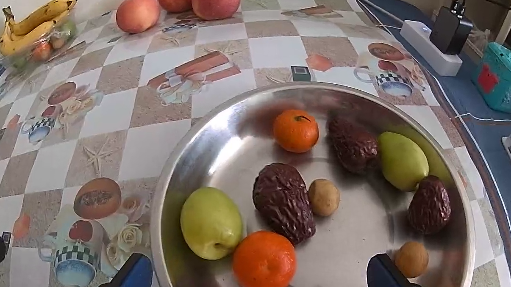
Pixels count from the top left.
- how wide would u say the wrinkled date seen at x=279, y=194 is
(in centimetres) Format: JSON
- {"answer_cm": 3.4}
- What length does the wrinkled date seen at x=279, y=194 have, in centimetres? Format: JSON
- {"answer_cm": 5.5}
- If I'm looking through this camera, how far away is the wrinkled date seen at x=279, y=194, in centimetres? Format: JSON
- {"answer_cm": 16.5}
